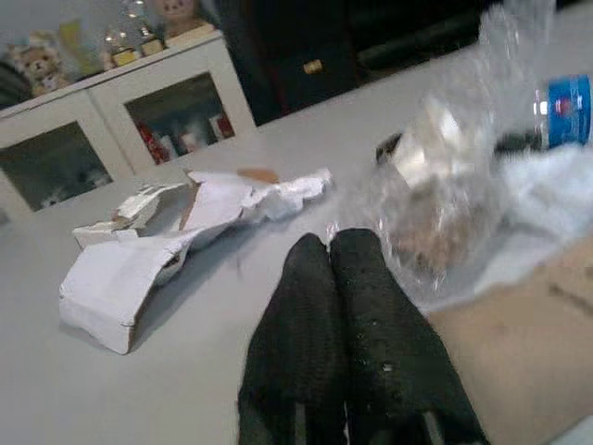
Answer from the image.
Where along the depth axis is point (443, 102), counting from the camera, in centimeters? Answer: 21 cm, roughly.
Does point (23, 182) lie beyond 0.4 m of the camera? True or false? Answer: true
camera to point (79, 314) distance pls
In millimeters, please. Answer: Roughly 273 mm.
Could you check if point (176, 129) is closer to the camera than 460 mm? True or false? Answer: false
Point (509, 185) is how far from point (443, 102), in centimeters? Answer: Somewhere around 6 cm.
